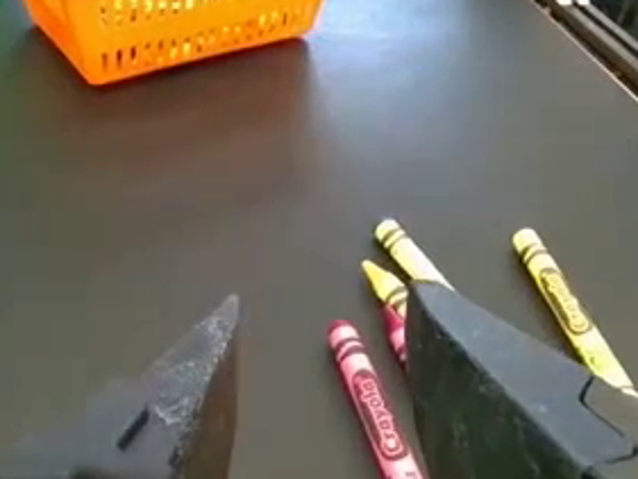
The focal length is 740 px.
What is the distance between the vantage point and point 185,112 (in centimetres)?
32.2

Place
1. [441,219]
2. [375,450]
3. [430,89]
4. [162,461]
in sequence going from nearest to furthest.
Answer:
[162,461]
[375,450]
[441,219]
[430,89]

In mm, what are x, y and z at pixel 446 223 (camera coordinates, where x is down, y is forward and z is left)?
(-6, 283, -47)

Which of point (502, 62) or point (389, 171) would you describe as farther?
point (502, 62)

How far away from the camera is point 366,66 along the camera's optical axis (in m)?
0.37

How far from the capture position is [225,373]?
0.09 m

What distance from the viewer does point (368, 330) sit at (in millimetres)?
239

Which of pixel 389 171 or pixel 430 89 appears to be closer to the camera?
pixel 389 171

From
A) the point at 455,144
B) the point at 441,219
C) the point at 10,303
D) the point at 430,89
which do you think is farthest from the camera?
the point at 430,89

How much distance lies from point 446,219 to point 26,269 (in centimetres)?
15.4

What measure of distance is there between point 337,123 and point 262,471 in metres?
0.17

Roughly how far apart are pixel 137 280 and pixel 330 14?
0.23 meters

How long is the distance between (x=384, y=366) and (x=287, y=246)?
2.31 inches

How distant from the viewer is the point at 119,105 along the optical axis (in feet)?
1.05

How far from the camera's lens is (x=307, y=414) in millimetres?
212

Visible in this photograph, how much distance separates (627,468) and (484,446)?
0.064 feet

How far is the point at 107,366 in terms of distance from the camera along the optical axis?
0.707ft

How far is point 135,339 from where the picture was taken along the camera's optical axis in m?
0.22

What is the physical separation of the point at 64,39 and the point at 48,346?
0.542 feet

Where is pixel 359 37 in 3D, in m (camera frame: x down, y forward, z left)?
(-0.109, 0.395, -0.021)

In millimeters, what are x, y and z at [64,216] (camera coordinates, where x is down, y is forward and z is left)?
(-8, 262, 94)

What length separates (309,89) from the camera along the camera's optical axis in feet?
1.14

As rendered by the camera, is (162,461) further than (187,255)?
No
